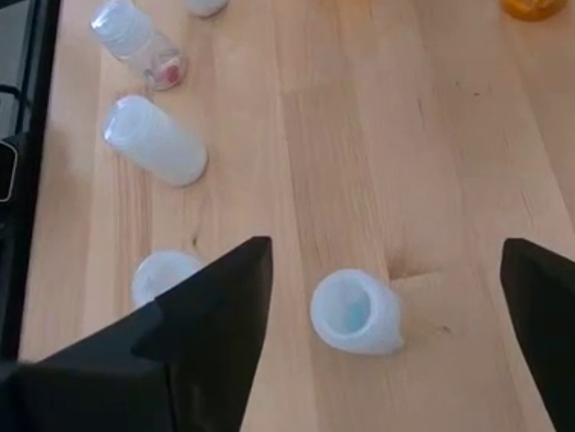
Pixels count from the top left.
1. Left or right: in which direction does the vial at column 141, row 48 need to move to be horizontally centred, with the camera kept still?
[1] left
[2] right
[2] right
2. Do you think the vial is too wide for the gripper fingers if they open to 4 centimetres?
[1] No
[2] Yes
[1] No
